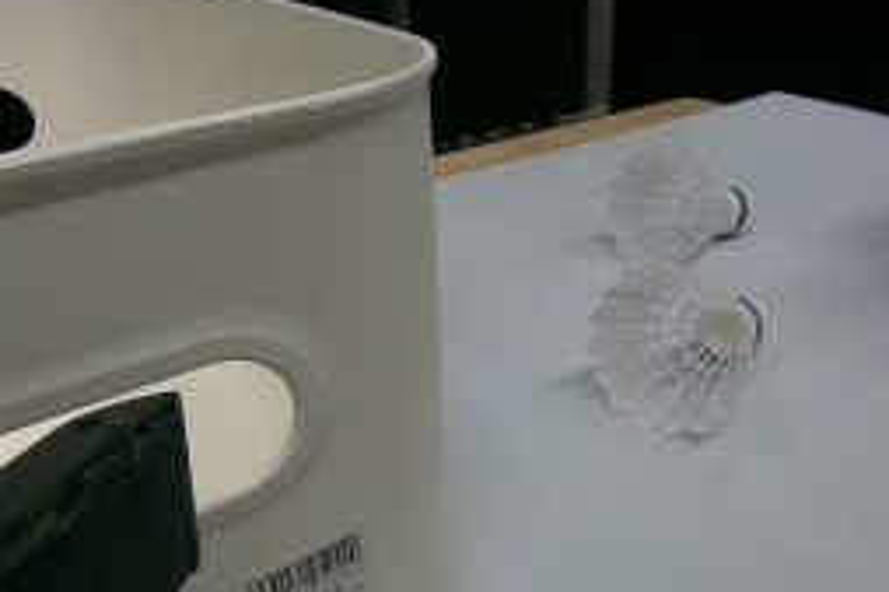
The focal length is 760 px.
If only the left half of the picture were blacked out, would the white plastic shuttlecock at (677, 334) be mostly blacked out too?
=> no
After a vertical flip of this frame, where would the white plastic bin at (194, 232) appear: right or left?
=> left
